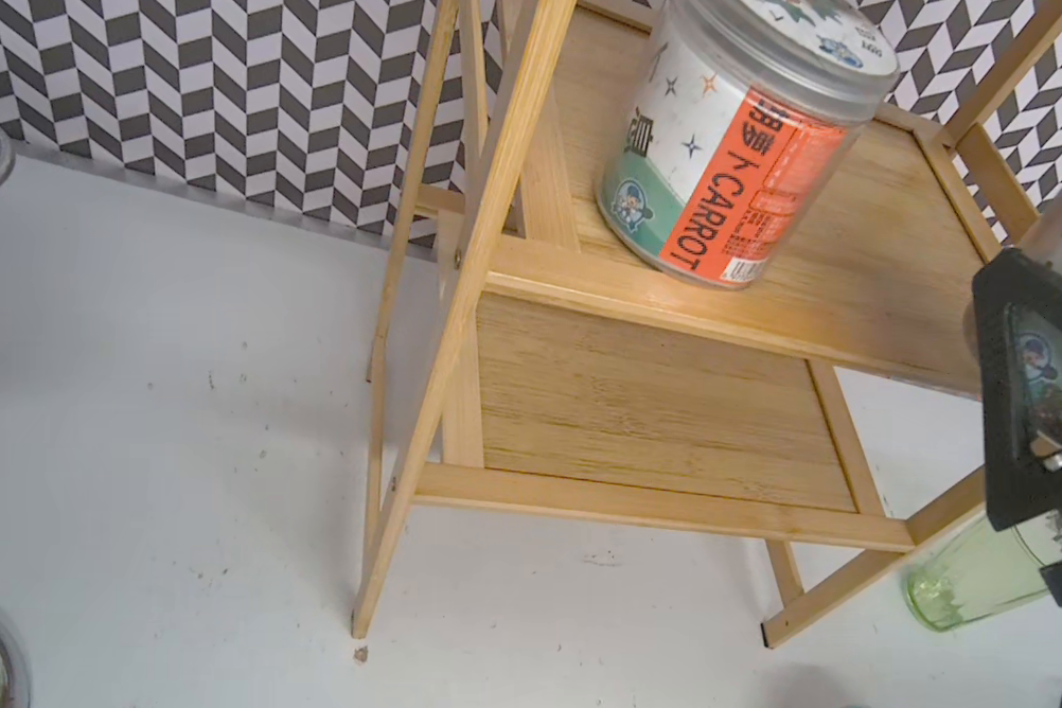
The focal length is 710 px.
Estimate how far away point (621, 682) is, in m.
0.527
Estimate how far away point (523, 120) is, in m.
0.199
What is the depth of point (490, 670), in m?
0.495
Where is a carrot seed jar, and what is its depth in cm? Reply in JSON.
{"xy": [772, 67], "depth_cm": 22.4}
